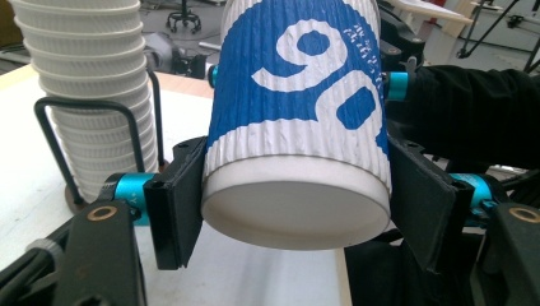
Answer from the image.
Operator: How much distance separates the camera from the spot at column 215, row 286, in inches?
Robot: 9.3 inches.
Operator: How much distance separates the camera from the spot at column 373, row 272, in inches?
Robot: 14.5 inches.
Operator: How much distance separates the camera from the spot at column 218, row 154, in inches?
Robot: 3.2 inches.
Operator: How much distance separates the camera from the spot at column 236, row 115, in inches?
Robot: 3.2 inches.
